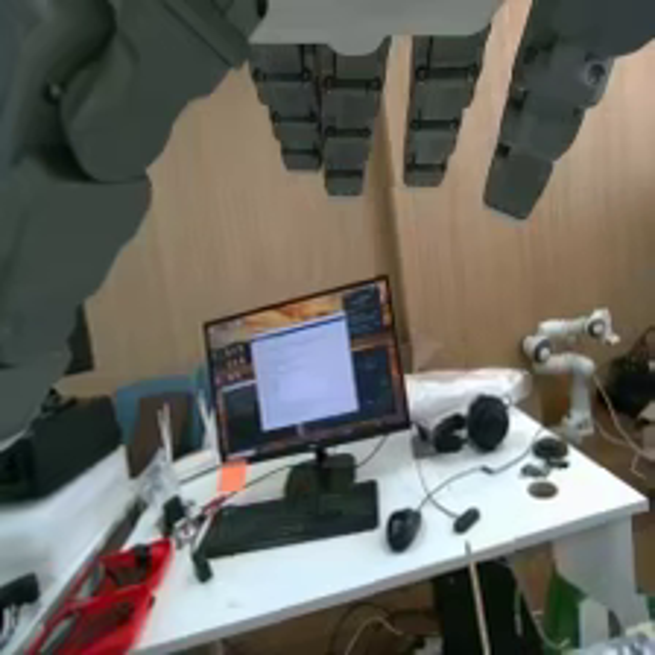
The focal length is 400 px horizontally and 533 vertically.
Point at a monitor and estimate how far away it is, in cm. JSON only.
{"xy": [320, 372], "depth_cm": 110.0}
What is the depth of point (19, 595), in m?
0.894
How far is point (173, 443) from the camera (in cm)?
227.7
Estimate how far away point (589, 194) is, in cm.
266.6
